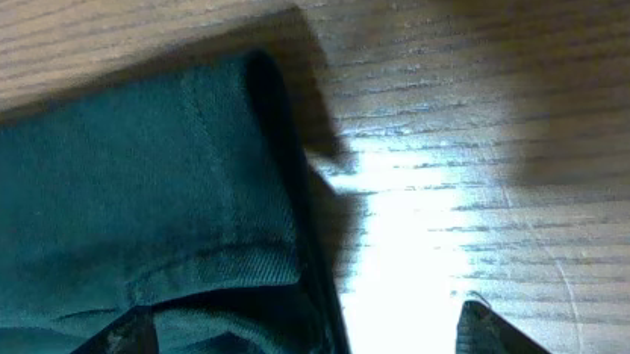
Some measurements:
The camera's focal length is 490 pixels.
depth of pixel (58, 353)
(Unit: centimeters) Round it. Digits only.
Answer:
18
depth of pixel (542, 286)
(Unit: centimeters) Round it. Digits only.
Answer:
13
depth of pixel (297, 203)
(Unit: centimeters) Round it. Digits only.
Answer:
12
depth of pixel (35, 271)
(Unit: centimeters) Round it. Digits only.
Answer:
16
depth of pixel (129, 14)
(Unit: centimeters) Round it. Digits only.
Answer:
14
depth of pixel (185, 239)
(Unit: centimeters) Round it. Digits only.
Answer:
13
